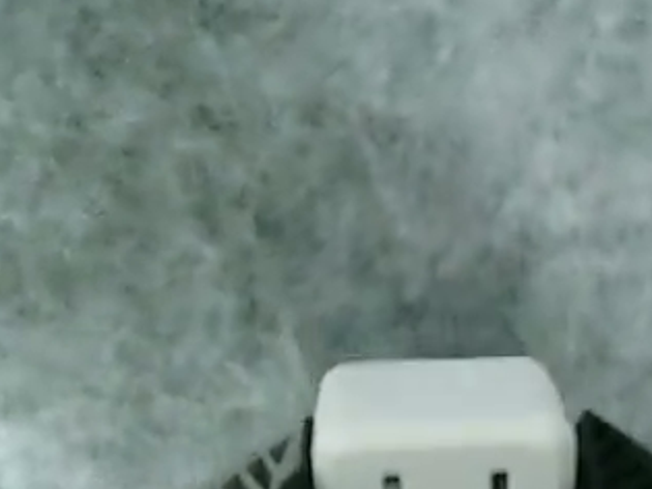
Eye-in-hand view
> Compared with the surface at (x=114, y=411), is the surface at (x=139, y=19) closer to the camera?
1) Yes
2) No
1
> What is the direct line distance between the surface at (x=139, y=19) and the surface at (x=516, y=206)?
1) 0.03 meters
2) 0.05 meters
2
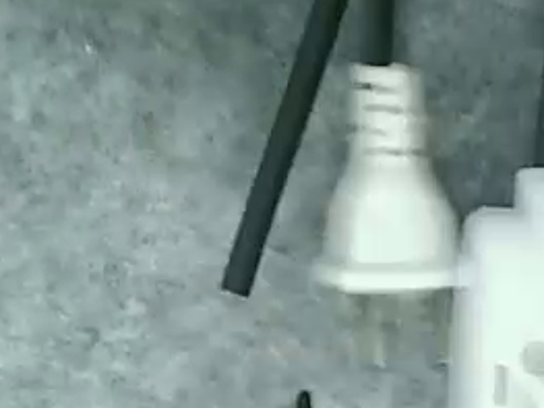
> Compared with the surface at (x=321, y=396), is the white two-prong plug at pixel (x=387, y=210) closer to the camera?
1) No
2) Yes
2
> What is the direct line distance between the surface at (x=183, y=193) and the white two-prong plug at pixel (x=387, y=210)?
1) 0.07 meters
2) 0.13 meters
3) 0.24 meters
4) 0.04 meters
4
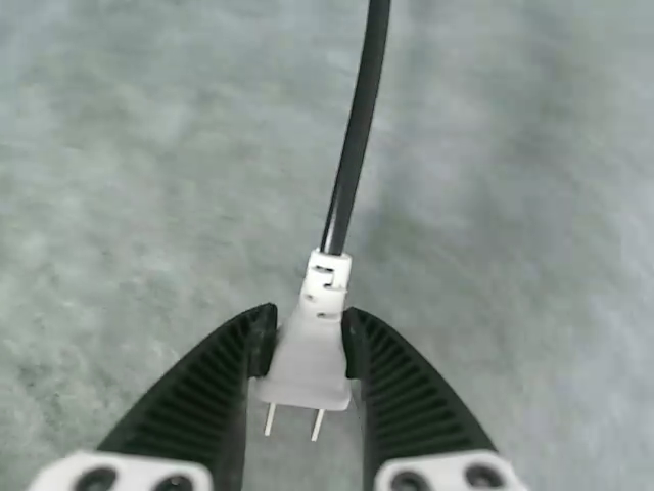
> Compared with the surface at (x=547, y=294), is the two-prong plug at pixel (x=307, y=372) closer to the camera?
1) No
2) Yes
2
> What is the direct line distance between the two-prong plug at pixel (x=307, y=372) and the surface at (x=547, y=294)?
1) 0.12 meters
2) 0.08 meters
1
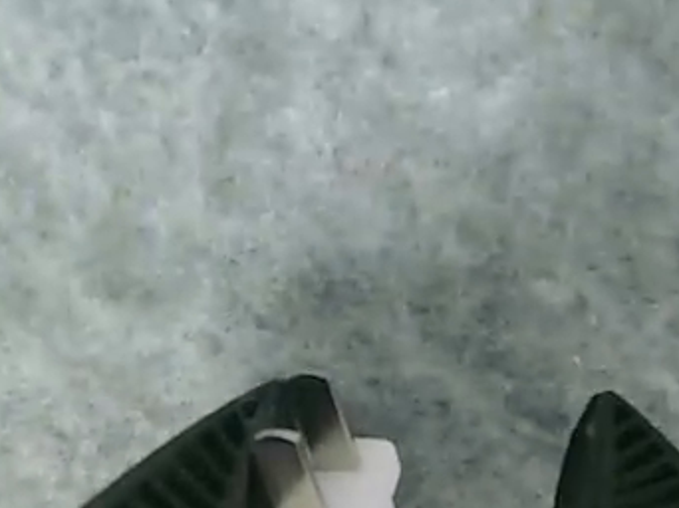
> What is the direct line distance between the surface at (x=28, y=491) and the surface at (x=259, y=433)?
1) 0.02 meters
2) 0.04 meters
2
